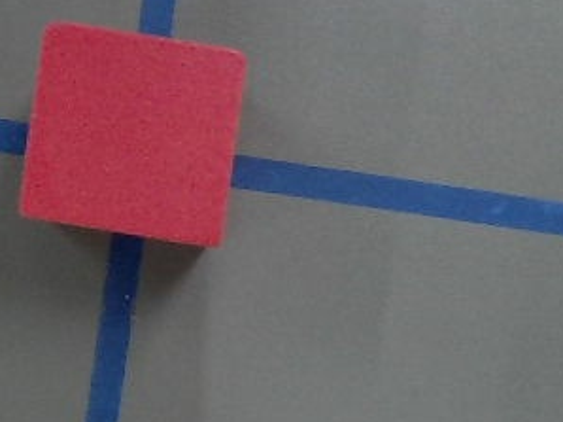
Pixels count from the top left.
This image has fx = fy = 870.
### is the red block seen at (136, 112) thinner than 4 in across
yes

